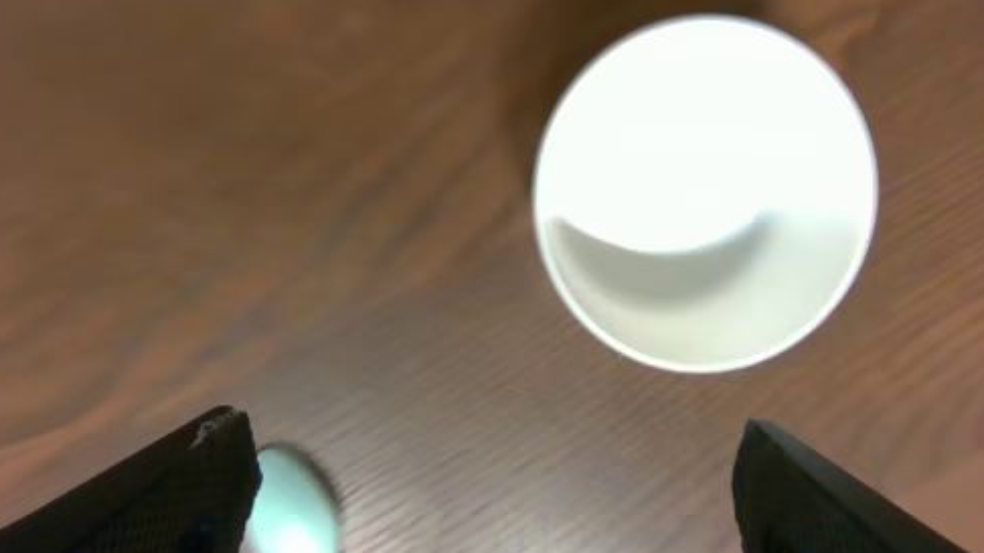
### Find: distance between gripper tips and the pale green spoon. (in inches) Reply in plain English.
Something like 8.0 inches.

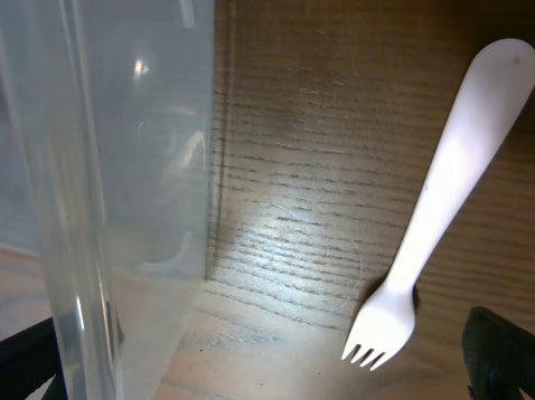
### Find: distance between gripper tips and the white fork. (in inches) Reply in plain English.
Something like 4.2 inches.

